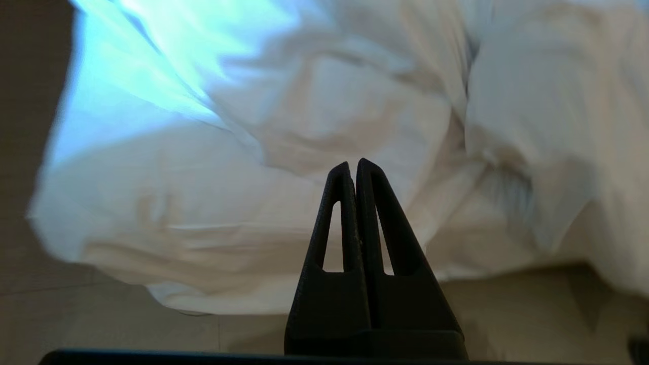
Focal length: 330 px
Query: 20 centimeters: is the point at (486, 128) farther than that from the camera?
(A) No (B) Yes
Result: B
Query: 100 centimeters: is the point at (241, 129) farther than that from the camera?
(A) No (B) Yes
Result: A
Query: 70 centimeters: is the point at (338, 105) farther than that from the camera?
(A) Yes (B) No
Result: B
Query: 100 centimeters: is the point at (290, 159) farther than that from the camera?
(A) No (B) Yes
Result: A
Query: 63 centimeters: is the point at (346, 80) farther than that from the camera?
(A) No (B) Yes
Result: A
Query: 100 centimeters: is the point at (508, 199) farther than that from the camera?
(A) No (B) Yes
Result: A
Query: Are the camera and the point at (194, 261) separated by more than 20 centimeters?
(A) Yes (B) No
Result: A
Query: I need the actual distance from the point at (346, 80) to the point at (508, 199), not the on-screen one.
(A) 32.5 centimeters (B) 18.3 centimeters
Result: A
